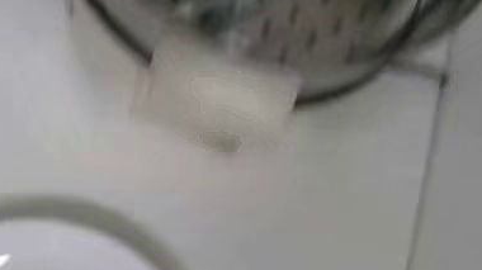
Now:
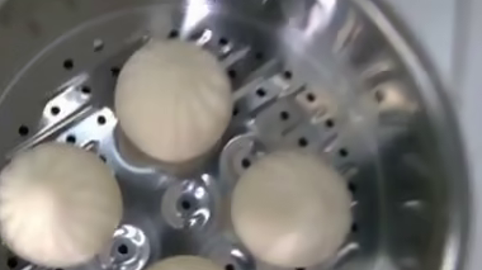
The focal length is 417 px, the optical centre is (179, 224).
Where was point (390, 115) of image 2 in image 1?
out of view
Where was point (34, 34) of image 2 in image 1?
out of view
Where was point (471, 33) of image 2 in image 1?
out of view
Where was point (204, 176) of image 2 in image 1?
out of view
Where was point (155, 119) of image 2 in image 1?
out of view
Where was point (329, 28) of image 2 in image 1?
out of view
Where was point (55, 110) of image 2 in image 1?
out of view
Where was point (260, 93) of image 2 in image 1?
out of view
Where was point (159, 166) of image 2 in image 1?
out of view
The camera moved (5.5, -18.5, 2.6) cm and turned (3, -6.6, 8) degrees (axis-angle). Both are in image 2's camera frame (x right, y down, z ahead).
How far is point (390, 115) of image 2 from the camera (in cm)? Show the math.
In image 1: out of view, so can't triangulate
Depth ≈ 24.9 cm
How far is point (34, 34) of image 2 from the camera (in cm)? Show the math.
In image 1: out of view, so can't triangulate
Depth ≈ 26.3 cm
